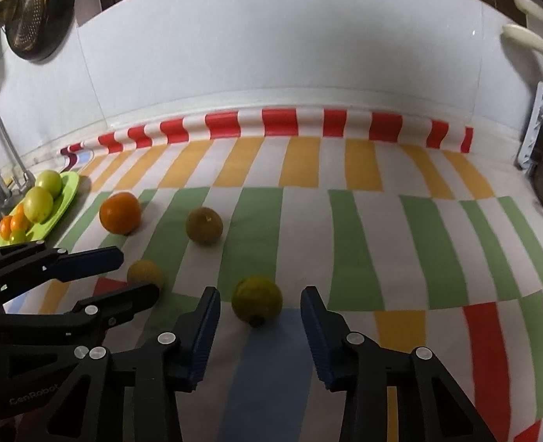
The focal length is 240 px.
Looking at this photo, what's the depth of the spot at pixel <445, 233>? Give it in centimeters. roughly 16.5 cm
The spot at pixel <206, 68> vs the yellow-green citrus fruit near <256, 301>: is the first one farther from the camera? yes
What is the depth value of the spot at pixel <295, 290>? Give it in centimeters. roughly 14.6 cm
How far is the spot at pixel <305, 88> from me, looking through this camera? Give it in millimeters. roughly 270 mm
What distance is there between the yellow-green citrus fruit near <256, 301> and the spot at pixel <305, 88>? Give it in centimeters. roughly 26.2 cm
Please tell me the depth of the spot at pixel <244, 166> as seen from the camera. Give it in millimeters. roughly 253 mm
